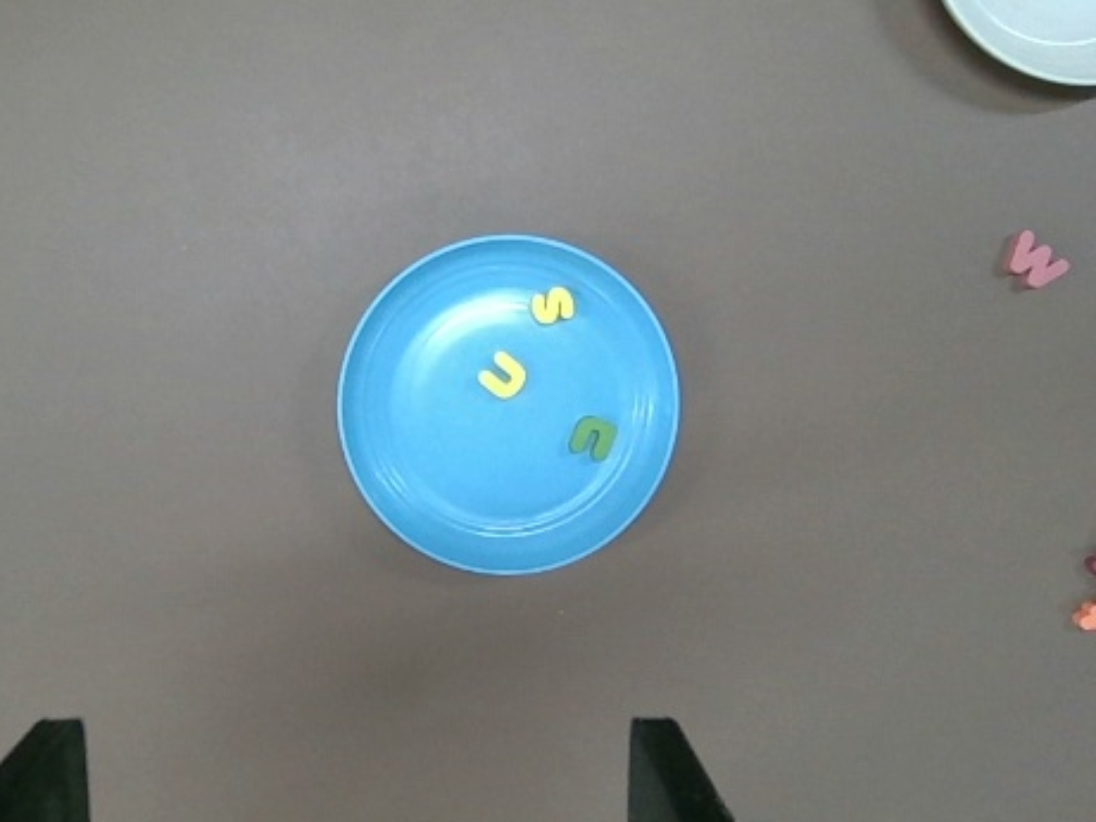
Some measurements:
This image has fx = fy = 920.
Checking: how far is the blue plate from my camera right now?
[A] 55 cm [B] 116 cm

A

To pick up the blue plate, how wide is it across?
[A] 20 cm [B] 37 cm

A

